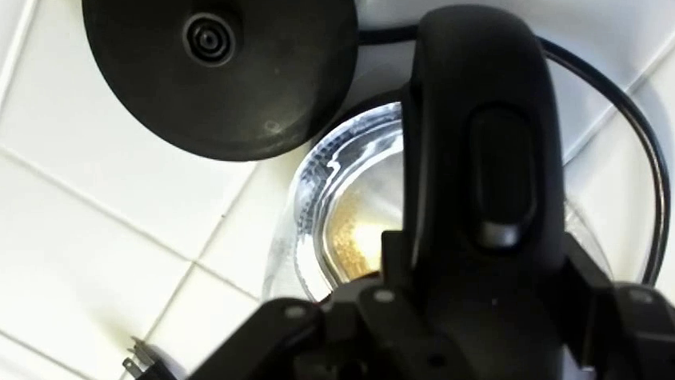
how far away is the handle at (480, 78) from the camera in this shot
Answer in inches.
6.6in

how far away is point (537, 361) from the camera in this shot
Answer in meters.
0.147m

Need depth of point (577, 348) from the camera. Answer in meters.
0.139m

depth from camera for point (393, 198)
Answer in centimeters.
32.4cm

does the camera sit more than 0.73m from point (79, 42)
no

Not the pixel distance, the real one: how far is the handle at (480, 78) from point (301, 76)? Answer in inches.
6.8in

